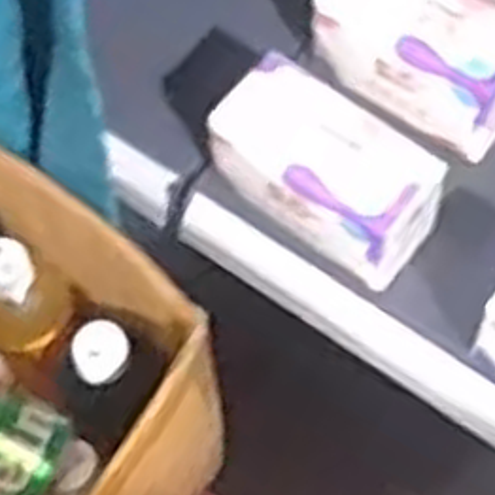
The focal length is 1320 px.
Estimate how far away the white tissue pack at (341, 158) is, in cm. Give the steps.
Opposite edges: (220, 100), (425, 241)
True size ~ 14.6 cm
Size in the image = sqrt((425 - 220)**2 + (241 - 100)**2) = 249 px
Distance = focal length * true size / size in the image = 1320 * 14.6 / 249 = 77.4 cm
